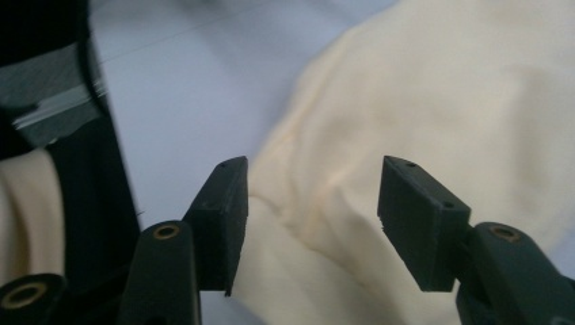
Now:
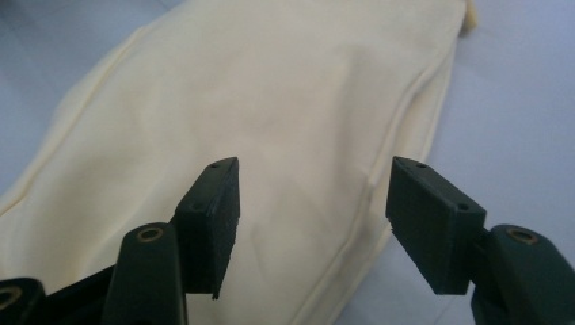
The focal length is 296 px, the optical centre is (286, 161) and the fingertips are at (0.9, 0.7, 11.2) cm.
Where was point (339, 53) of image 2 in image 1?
[513, 71]
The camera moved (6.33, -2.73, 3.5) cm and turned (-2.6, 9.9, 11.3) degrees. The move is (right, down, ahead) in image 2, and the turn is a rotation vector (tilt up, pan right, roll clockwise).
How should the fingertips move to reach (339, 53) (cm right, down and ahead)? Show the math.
In image 1: (513, 71)
Lens distortion: small
Without the rotation = (513, 71) rotated by (2.6, -9.9, -11.3) degrees = (423, 31)
Parallax in x = 423 - 339 = 84 px
Pixels from centre = 423 - 286 = 137 px
Depth = (focal length * move right - pixels from centre * move ahead) / parallax = (296 * 6.33 - 137 * 3.5) / 84 = (1873.68 - 479.5) / 84 = 1394.18 / 84 = 16.6 cm
Right of the camera = (x - centre x) * depth / focal length = (339 - 286) * 16.6 / 296 = 3.0 cm
Down from the camera = (y - centre y) * depth / focal length = (53 - 161) * 16.6 / 296 = -6.1 cm
From the fingertips = (right, down, depth) - fingertips = (3.0, -6.1, 16.6) - (0.9, 0.7, 11.2) = (2.1, -6.8, 5.4) cm
Would closing now pinch that exact spot? no
